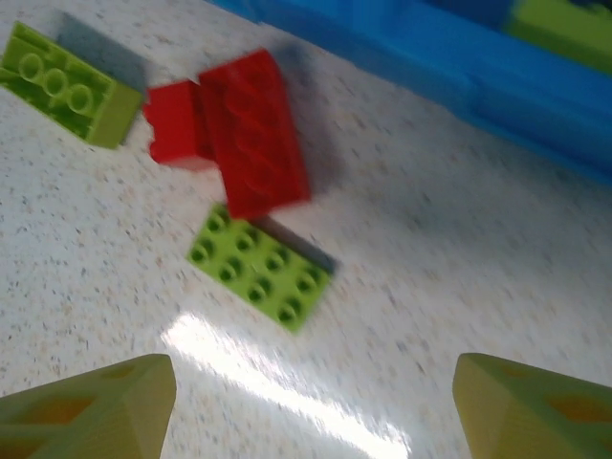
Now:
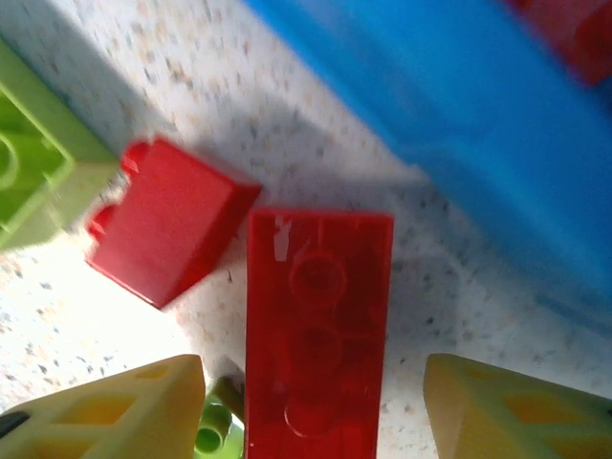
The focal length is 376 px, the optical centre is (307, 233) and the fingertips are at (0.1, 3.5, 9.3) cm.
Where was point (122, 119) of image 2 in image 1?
[139, 73]
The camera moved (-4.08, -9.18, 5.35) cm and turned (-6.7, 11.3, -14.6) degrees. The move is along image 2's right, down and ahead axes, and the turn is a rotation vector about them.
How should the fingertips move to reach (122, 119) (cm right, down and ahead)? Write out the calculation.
In image 1: (139, 73)
Lens distortion: small
Without the rotation = (139, 73) rotated by (6.7, -11.3, 14.6) degrees = (88, -59)
Disparity in y = -59 - 119 = -178 px
Pixels from centre = -59 - 233 = -292 px
Depth = (focal length · move down - pixels from centre · move ahead) / disparity = (376 · (-9.18) - (-292) · 5.35) / (-178) = (-3451.68 - (-1562.2)) / (-178) = -1889.48 / (-178) = 10.6 cm
Right of the camera = (x - centre x) · depth / focal length = (122 - 307) · 10.6 / 376 = -5.2 cm
Down from the camera = (y - centre y) · depth / focal length = (119 - 233) · 10.6 / 376 = -3.2 cm
Offset = (right, down, depth) - fingertips = (-5.2, -3.2, 10.6) - (0.1, 3.5, 9.3) = (-5.3, -6.7, 1.3) cm
Between the fingers? no
